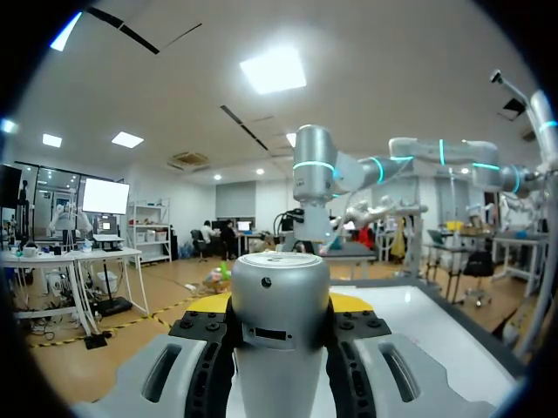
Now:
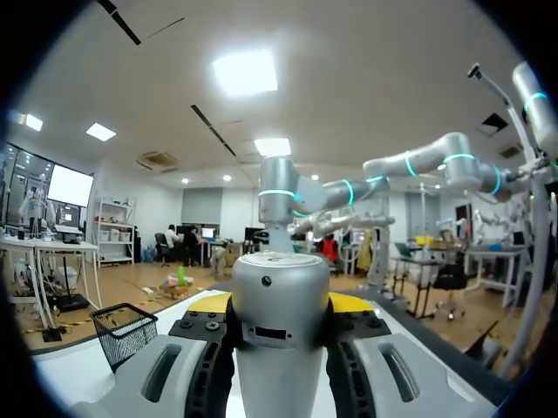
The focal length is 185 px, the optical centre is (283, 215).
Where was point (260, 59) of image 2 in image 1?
[286, 56]
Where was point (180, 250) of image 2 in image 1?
[218, 245]
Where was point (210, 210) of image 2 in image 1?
[244, 203]
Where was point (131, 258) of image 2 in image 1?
[168, 256]
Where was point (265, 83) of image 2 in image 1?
[294, 79]
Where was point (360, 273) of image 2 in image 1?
[394, 259]
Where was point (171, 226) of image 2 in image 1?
[206, 222]
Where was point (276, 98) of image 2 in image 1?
[306, 94]
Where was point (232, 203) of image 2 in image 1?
[266, 195]
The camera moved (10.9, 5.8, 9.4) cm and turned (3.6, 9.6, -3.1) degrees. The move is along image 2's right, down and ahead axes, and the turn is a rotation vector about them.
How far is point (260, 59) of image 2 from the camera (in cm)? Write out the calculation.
Same point in image 1: (286, 56)
Lens distortion: too large to triangulate
Estimated depth ≈ 128.2 cm
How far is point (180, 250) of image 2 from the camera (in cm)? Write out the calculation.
Same point in image 1: (218, 245)
Lens distortion: too large to triangulate
Estimated depth ≈ 475.6 cm
